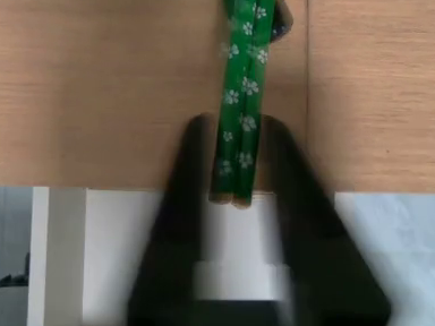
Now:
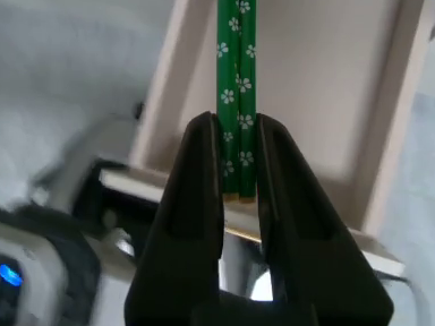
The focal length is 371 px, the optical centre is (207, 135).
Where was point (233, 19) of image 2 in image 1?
moved
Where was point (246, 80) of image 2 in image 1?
moved
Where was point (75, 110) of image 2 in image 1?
out of view
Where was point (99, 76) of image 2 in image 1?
out of view
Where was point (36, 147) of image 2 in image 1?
out of view
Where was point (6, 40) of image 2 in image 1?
out of view
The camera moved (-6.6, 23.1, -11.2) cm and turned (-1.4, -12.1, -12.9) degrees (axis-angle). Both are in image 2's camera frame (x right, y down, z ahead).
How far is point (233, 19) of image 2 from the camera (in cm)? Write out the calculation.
Match in image 1: it moved, so can't triangulate
Depth ≈ 15.0 cm
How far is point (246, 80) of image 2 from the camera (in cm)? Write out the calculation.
Match in image 1: it moved, so can't triangulate
Depth ≈ 14.9 cm
